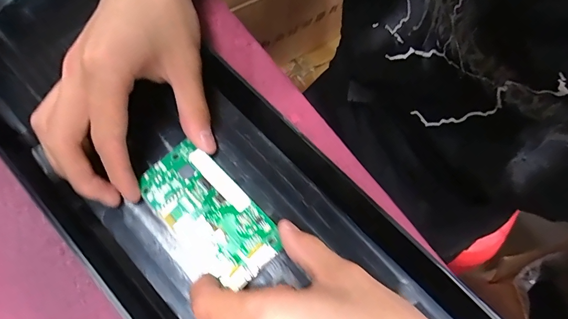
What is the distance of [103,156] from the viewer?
22.2 cm

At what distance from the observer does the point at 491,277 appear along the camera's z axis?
806mm

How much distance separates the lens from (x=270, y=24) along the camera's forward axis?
2.313ft

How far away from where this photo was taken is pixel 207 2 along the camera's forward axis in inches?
11.43

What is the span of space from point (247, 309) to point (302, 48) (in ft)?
2.646

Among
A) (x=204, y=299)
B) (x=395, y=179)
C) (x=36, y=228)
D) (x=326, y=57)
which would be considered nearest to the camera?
(x=204, y=299)

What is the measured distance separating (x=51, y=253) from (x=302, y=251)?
0.163m

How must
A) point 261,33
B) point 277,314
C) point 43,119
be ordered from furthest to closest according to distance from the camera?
1. point 261,33
2. point 43,119
3. point 277,314

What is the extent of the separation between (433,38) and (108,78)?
0.273 meters

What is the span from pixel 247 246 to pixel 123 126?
3.98 inches

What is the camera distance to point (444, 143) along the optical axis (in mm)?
368

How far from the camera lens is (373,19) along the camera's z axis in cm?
36.8

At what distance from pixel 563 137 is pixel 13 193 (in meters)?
0.392

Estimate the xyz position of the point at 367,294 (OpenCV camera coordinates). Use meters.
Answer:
(0.038, 0.061, 0.171)

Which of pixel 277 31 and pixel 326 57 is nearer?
pixel 277 31

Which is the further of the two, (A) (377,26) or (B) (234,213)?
(A) (377,26)

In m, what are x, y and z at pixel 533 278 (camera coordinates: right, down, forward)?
(0.474, 0.227, 0.720)

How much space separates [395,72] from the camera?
37.4 centimetres

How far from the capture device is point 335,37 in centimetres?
90.2

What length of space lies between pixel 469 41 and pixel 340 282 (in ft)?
0.701

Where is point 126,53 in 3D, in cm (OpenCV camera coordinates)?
(-8.8, -5.9, 21.0)

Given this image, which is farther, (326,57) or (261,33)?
(326,57)

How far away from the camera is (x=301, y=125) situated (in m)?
0.262
